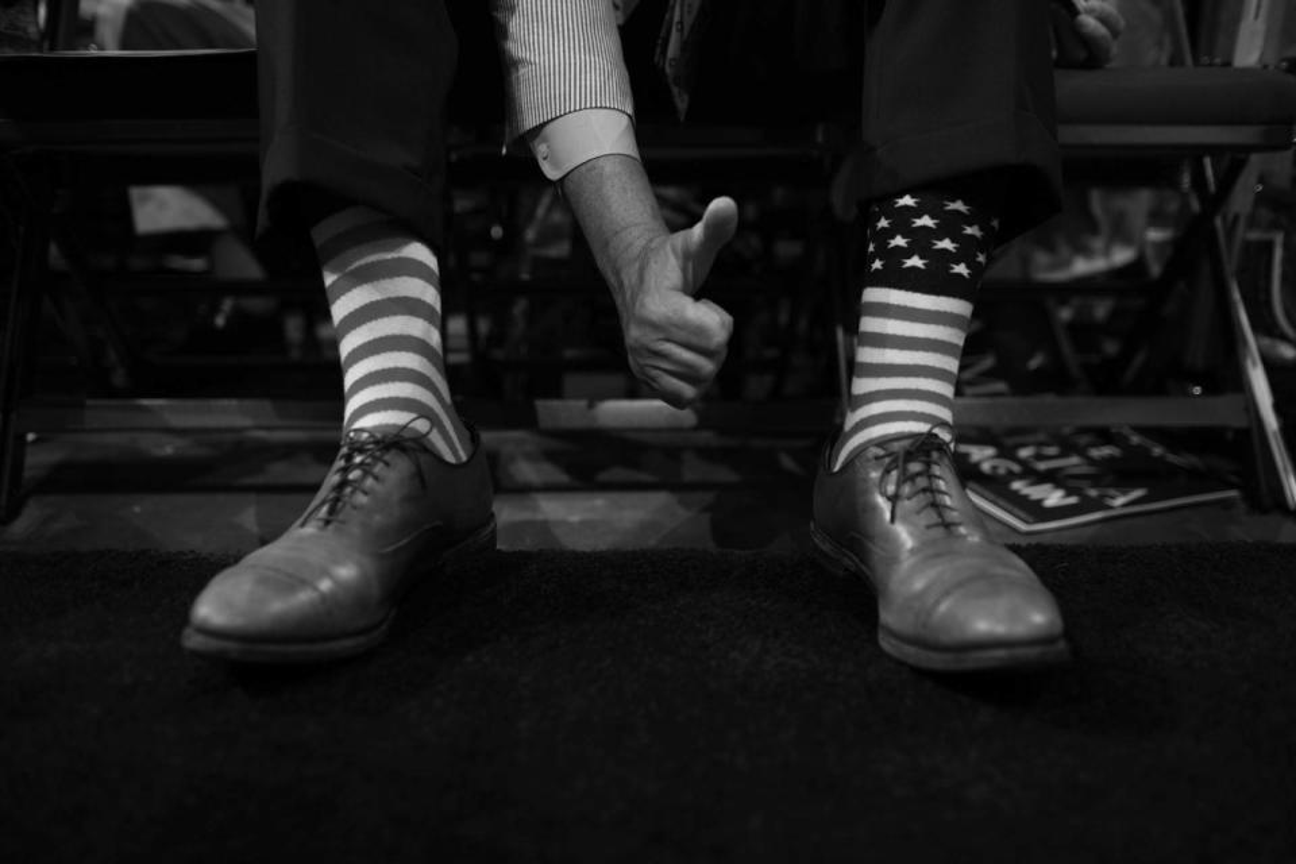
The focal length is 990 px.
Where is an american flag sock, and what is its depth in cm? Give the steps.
Location: (915, 313)
Edge pixels: (834, 470), (951, 189)
Size in pixels = sqrt((951 - 834)^2 + (470 - 189)^2) = 304 px
Physical size: about 21.0 cm
Distance = focal length * physical size / size in pixels = 990 * 21.0 / 304 = 68.4 cm
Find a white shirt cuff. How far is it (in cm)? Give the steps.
Location: (581, 139)
Edge pixels: (532, 151), (633, 127)
Size in pixels = sqrt((633 - 532)^2 + (151 - 127)^2) = 104 px
Physical size: about 7.2 cm
Distance = focal length * physical size / size in pixels = 990 * 7.2 / 104 = 68.5 cm
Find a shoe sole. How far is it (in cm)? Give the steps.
Location: (331, 644)
Edge pixels: (191, 652), (493, 550)
Size in pixels = sqrt((493 - 191)^2 + (652 - 550)^2) = 319 px
Physical size: about 18.4 cm
Distance = focal length * physical size / size in pixels = 990 * 18.4 / 319 = 57.1 cm
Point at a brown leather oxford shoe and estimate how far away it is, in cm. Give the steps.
Location: (348, 554)
Edge pixels: (200, 654), (483, 456)
Size in pixels = sqrt((483 - 200)^2 + (654 - 456)^2) = 345 px
Physical size: about 21.6 cm
Distance = focal length * physical size / size in pixels = 990 * 21.6 / 345 = 62.0 cm
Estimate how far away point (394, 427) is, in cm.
67.4
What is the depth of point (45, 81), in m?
0.860
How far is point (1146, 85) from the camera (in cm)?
89.2
